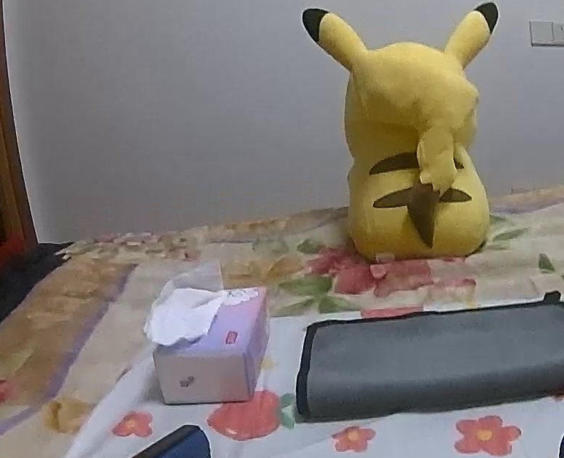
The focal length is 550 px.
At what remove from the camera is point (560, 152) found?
176.6cm

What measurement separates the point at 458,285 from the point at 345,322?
20.8cm

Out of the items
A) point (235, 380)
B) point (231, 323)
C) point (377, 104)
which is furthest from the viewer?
point (377, 104)

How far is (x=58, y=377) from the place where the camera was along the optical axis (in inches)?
23.66

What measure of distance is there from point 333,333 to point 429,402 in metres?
0.168

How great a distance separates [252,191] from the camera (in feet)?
6.243

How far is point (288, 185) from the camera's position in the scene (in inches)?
74.23

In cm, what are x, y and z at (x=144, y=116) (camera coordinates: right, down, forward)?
(-49.6, -40.2, 186.4)

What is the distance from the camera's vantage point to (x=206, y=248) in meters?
1.056

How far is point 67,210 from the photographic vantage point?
1.986 metres

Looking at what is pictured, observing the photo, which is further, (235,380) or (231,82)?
(231,82)

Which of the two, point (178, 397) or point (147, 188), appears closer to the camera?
point (178, 397)

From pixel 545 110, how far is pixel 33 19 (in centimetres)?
190.1

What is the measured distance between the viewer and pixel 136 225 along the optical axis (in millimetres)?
1973

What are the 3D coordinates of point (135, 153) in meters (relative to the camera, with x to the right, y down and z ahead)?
(-0.532, -0.277, 1.903)

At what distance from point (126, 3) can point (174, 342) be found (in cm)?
162.9

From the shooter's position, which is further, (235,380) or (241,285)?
(241,285)

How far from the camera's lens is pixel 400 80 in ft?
2.560

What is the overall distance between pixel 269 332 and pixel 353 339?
0.348ft

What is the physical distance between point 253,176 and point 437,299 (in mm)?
1266

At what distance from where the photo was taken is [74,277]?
34.97 inches

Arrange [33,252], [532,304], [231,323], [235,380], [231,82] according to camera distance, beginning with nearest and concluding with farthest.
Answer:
[235,380] → [231,323] → [532,304] → [33,252] → [231,82]

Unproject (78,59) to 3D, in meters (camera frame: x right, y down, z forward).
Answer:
(-0.758, -0.625, 1.824)
